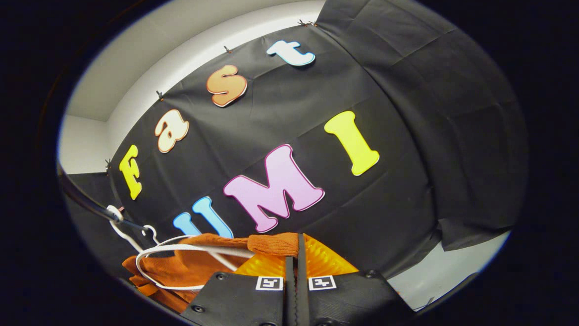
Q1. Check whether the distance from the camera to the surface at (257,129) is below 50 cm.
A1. No

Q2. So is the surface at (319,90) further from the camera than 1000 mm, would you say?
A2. No

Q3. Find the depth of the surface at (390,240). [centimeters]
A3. The depth is 57.6 cm.

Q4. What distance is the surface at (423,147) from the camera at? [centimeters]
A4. I'd say 60.6 cm.

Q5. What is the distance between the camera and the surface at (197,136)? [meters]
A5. Around 0.627 m.

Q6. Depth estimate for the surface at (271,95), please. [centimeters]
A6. I'd say 66.0 cm.

